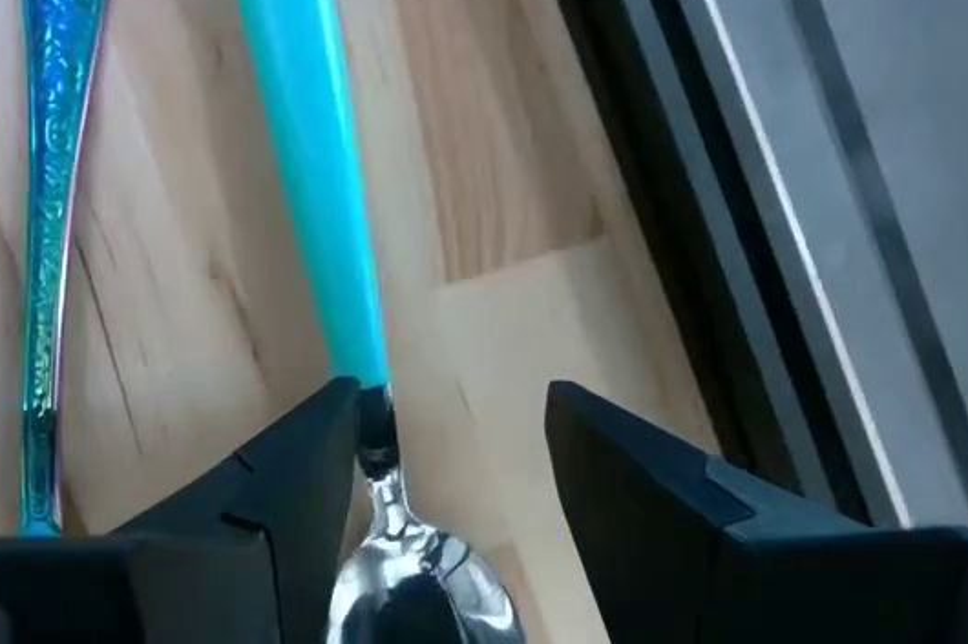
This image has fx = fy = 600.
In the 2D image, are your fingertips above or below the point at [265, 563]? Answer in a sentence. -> The fingertips appear above the point at [265, 563] in the 2D image.
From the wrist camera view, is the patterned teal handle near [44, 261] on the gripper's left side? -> Yes
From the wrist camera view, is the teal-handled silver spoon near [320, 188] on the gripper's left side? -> Yes
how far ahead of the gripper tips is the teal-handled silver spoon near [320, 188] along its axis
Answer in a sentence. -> In the gripper's forward direction, the gap from the tips to the teal-handled silver spoon near [320, 188] measures 1.3 centimetres.
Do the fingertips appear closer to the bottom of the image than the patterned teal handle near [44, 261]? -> Yes.
